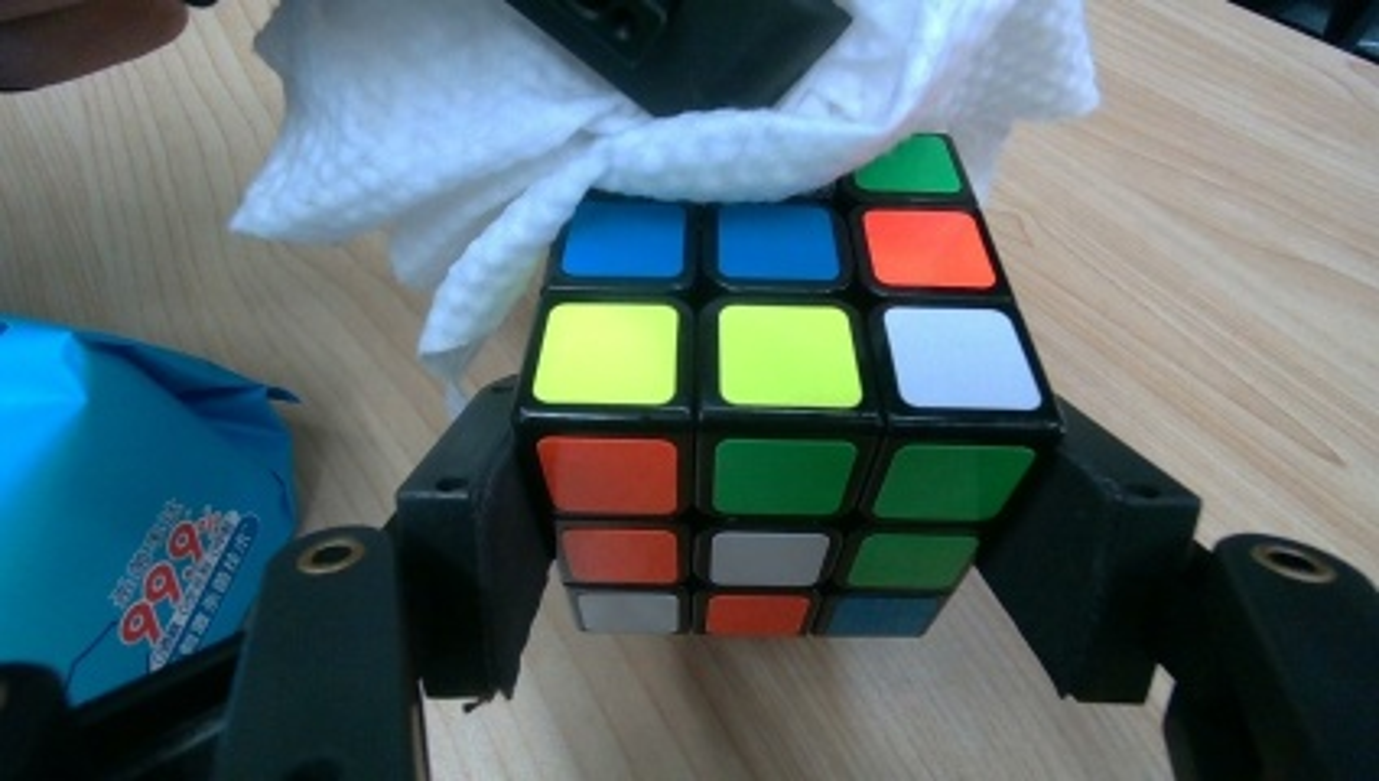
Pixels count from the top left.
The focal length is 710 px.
Teleop here, how wide is the scrambled puzzle cube so I can set the jaws? Roughly is fine.
=> 5 centimeters
As seen in the photo, which lies farther from the camera: the scrambled puzzle cube or the wipe at pixel (456, 131)?
(A) the wipe
(B) the scrambled puzzle cube
=> A
Distance of the scrambled puzzle cube at pixel (788, 424) relative to the wipe at pixel (456, 131)?
(A) 17 centimeters
(B) 6 centimeters
(C) 4 centimeters
(D) 10 centimeters
=> B
